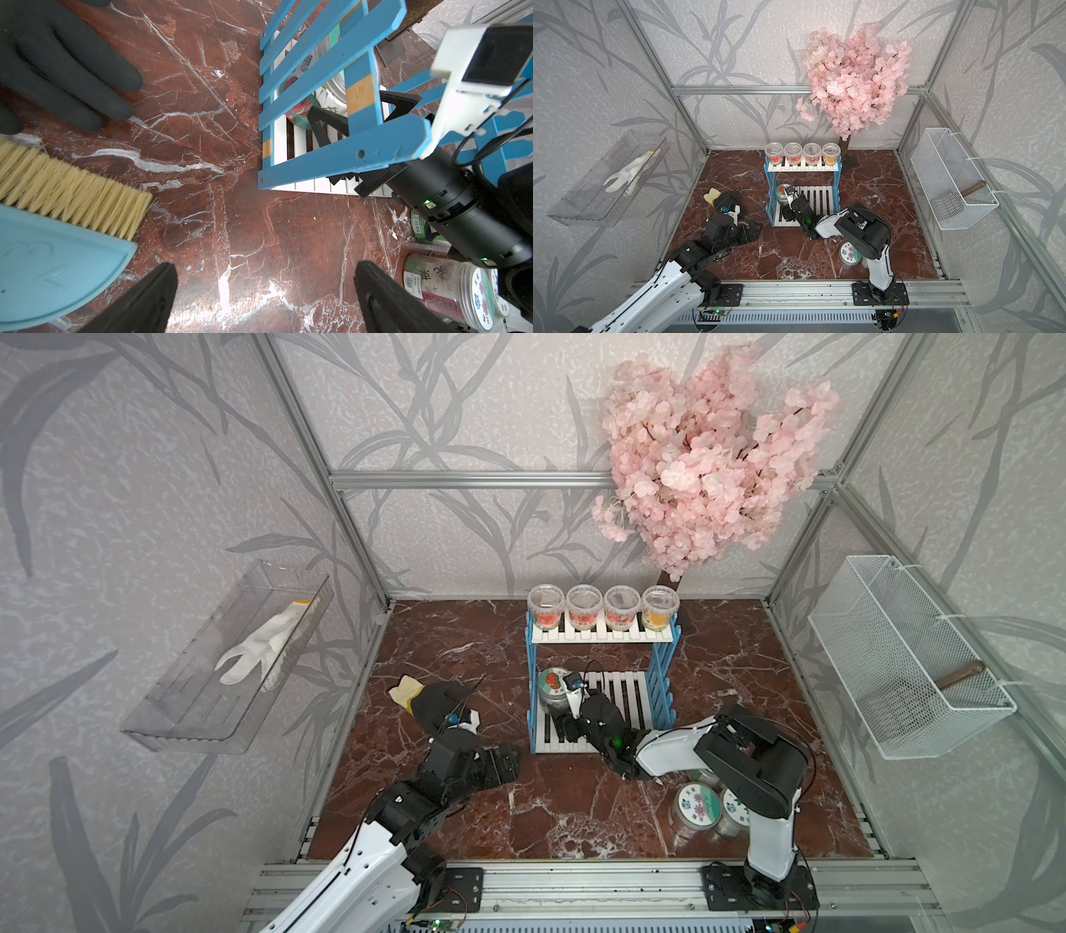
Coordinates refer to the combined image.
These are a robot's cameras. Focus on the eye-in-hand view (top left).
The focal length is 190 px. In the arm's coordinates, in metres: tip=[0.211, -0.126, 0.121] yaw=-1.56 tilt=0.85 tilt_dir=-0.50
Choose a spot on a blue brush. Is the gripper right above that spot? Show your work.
Blue brush: pixel (72, 187)
Where the gripper would land: (211, 244)
Gap right in the picture ~ -0.111 m
Gap up in the picture ~ 0.046 m
Picture right, in the arm's axes = (cos(yaw), sin(yaw)) = (cos(-1.56), sin(-1.56)) = (0.011, -1.000)
Picture up, in the arm's axes = (-sin(yaw), cos(yaw)) = (1.000, 0.011)
Move = gap right * picture right + gap up * picture up = -0.111 * (0.011, -1.000) + 0.046 * (1.000, 0.011) = (0.045, 0.112) m
Target = tip + move = (0.211, -0.126) + (0.045, 0.112) = (0.256, -0.014) m
Length of the move = sqrt(0.045**2 + 0.112**2) = 0.121 m
Lined up (within 0.02 m)? 0.121 >= 0.02, so no
